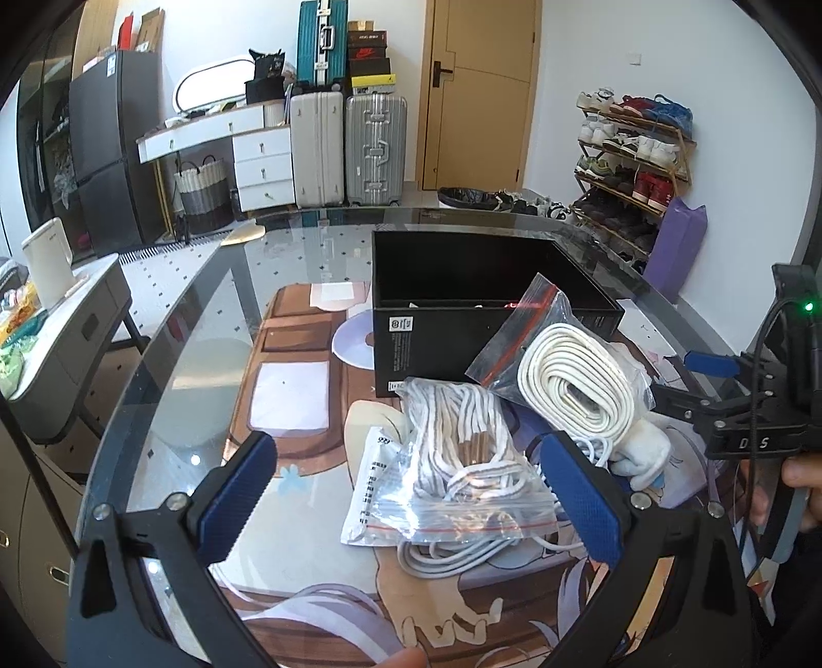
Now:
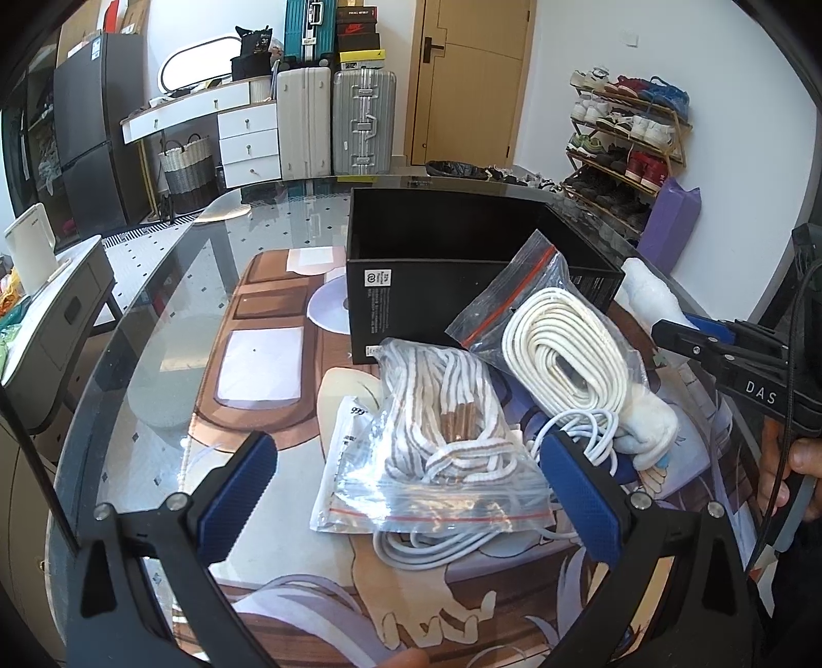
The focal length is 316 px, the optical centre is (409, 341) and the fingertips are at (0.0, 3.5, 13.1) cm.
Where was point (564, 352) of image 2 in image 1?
[575, 381]
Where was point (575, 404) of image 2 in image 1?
[588, 425]
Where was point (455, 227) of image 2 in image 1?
[468, 267]
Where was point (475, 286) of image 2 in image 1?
[488, 330]
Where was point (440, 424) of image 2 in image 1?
[458, 452]
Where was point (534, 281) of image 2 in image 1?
[540, 320]
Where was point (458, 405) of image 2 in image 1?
[473, 434]
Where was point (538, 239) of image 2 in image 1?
[541, 282]
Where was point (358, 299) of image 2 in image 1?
[383, 342]
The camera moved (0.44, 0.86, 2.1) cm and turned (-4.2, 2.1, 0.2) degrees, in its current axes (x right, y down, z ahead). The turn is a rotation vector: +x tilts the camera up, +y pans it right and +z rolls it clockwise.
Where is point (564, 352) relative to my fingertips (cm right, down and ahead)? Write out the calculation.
Match in image 1: (575, 381)
Lens distortion: too large to triangulate
Depth by eye ~ 13.9 cm
Right of the camera ~ 7.5 cm
Down from the camera ~ 0.5 cm
Offset = (right, down, depth) - fingertips = (7.5, 0.5, 13.9) - (0.0, 3.5, 13.1) = (7.5, -3.0, 0.8) cm
Is that point where the fingertips would close? no
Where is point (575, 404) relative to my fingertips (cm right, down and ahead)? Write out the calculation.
Match in image 1: (588, 425)
Lens distortion: too large to triangulate
Depth by eye ~ 14.3 cm
Right of the camera ~ 8.5 cm
Down from the camera ~ 3.2 cm
Offset = (right, down, depth) - fingertips = (8.5, 3.2, 14.3) - (0.0, 3.5, 13.1) = (8.5, -0.3, 1.2) cm
Is that point where the fingertips would close? no
